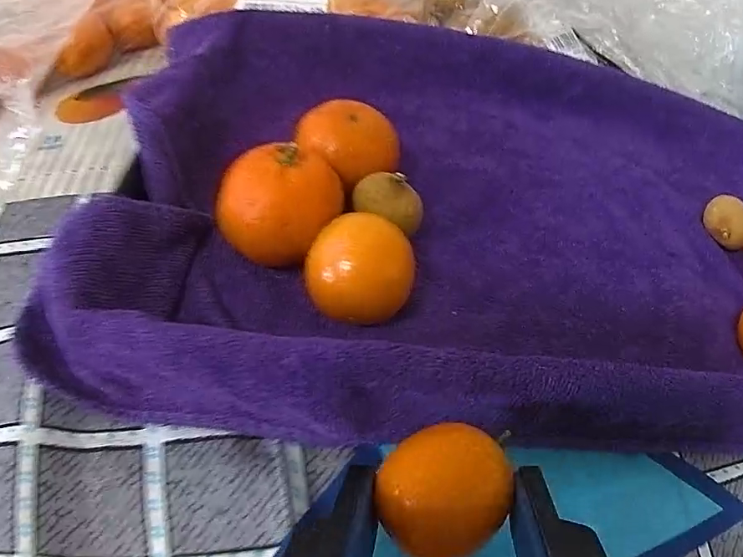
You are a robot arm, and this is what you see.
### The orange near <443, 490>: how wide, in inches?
1.2

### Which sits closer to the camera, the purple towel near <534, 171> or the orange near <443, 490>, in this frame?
orange

